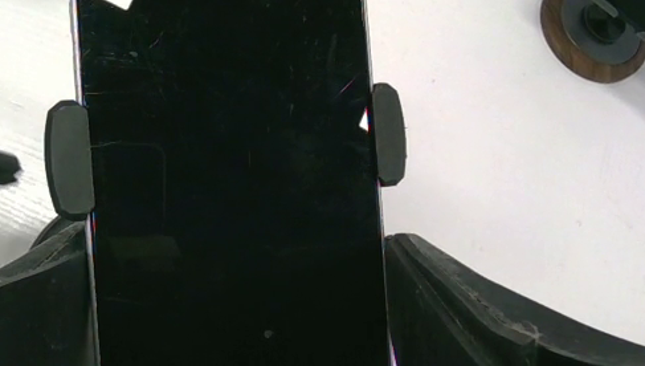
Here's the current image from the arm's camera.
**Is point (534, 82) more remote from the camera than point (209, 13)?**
Yes

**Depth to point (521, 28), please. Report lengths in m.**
0.462

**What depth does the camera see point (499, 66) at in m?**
0.447

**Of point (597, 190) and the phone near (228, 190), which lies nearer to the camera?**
phone near (228, 190)

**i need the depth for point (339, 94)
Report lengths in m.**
0.133

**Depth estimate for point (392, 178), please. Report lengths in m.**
0.137

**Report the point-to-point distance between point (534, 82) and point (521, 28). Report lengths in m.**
0.046

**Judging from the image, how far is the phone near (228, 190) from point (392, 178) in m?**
0.039

